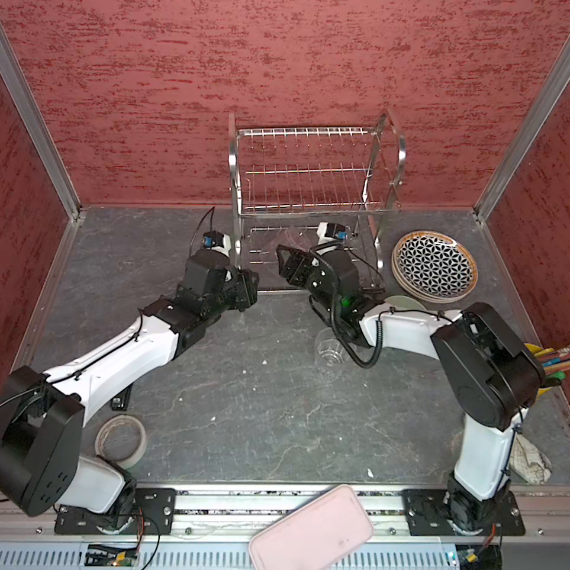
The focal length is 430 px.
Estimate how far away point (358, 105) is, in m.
1.007
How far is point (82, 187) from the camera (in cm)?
121.7
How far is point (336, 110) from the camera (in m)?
1.015
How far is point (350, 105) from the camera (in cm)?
100.6
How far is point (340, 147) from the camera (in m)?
1.122
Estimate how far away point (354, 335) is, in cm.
73.1
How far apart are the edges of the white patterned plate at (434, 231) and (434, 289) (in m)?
0.162
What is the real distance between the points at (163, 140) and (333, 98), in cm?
43.2
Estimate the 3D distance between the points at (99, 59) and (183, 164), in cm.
31.8
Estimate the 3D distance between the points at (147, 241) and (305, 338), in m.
0.502
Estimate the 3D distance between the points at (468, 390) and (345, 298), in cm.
26.5
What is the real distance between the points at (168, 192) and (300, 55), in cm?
53.7
